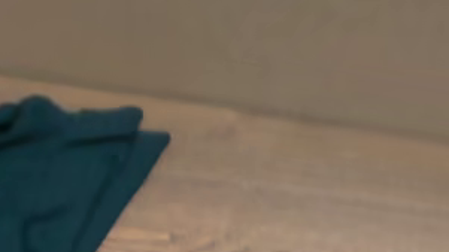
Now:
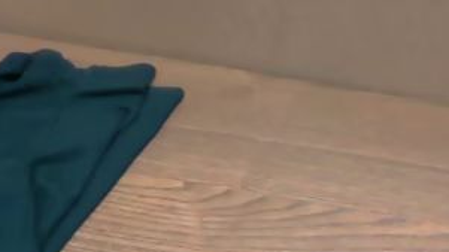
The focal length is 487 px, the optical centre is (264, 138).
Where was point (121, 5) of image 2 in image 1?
[109, 48]
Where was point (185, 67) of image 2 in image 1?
[172, 107]
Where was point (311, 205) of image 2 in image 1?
out of view
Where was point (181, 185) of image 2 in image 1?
[167, 238]
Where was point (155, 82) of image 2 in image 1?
[143, 126]
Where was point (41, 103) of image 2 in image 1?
[31, 154]
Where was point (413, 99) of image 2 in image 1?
[394, 133]
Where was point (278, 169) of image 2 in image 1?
[261, 216]
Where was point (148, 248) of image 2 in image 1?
out of view
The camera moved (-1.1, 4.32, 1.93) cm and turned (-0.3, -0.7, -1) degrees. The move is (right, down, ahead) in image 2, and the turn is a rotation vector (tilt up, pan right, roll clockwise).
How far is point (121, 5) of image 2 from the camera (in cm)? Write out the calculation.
In image 1: (109, 48)
Lens distortion: small
Corrected for the turn = (109, 48) rotated by (0.3, 0.7, 1) degrees = (117, 43)
Disparity in y = 43 − 5 = 38 px
Pixels from centre = 43 − 138 = -95 px
Depth = (focal length × move down − pixels from centre × move ahead) ÷ disparity = (487 × 4.32 − (-95) × 1.93) ÷ 38 = (2103.84 − (-183.35)) ÷ 38 = 2287.19 ÷ 38 = 60.2 cm
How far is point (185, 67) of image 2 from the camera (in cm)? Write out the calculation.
In image 1: (172, 107)
Lens distortion: small
Corrected for the turn = (172, 107) rotated by (0.3, 0.7, 1) degrees = (179, 103)
Disparity in y = 103 − 67 = 36 px
Pixels from centre = 103 − 138 = -35 px
Depth = (focal length × move down − pixels from centre × move ahead) ÷ disparity = (487 × 4.32 − (-35) × 1.93) ÷ 36 = (2103.84 − (-67.55)) ÷ 36 = 2171.39 ÷ 36 = 60.3 cm
